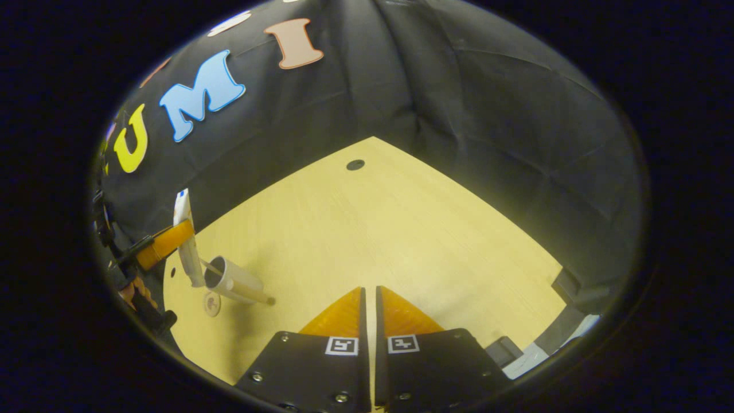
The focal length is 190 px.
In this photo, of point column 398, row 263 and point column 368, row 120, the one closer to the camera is point column 398, row 263.
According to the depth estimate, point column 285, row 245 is 37.8 cm from the camera.
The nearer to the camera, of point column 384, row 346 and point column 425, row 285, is point column 384, row 346.
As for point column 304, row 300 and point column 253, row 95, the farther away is point column 253, row 95.
